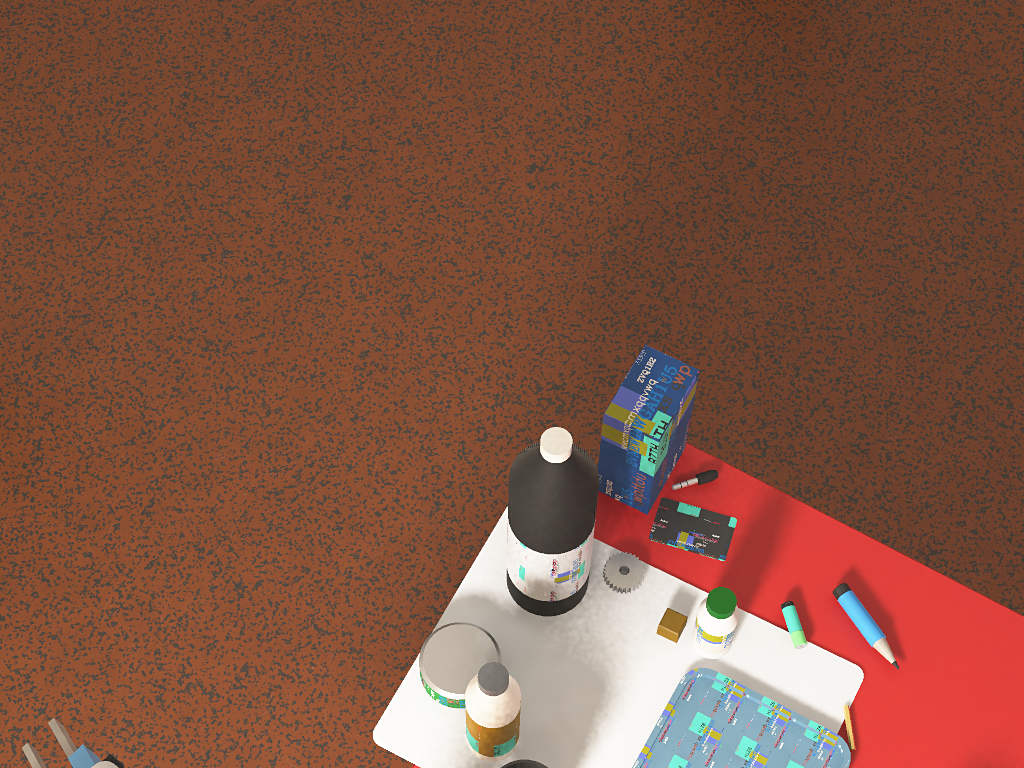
Quick one: depth of the cube located at (672,625)? I need it in cm.
=> 209 centimetres.
I need the actual distance from the marker located at (863,621) to the cube located at (672,625), not the on-screen one. I need it in cm.
=> 20 centimetres.
Depth estimate for the bottle located at (551,524), please. I need it in cm.
=> 192 centimetres.
